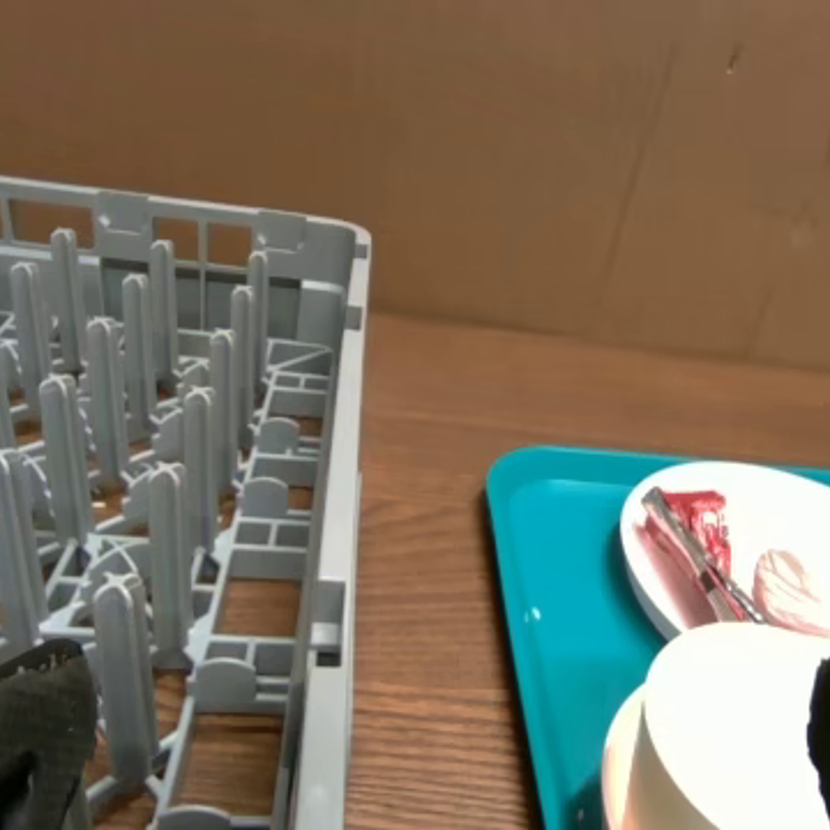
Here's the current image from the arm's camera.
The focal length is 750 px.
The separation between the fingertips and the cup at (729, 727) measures 5 in.
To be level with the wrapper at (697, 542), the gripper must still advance 9 in.
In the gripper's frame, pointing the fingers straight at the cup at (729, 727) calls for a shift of 3 in right and 3 in down.
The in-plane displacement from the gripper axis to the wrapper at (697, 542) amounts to 5 in right and 5 in down.
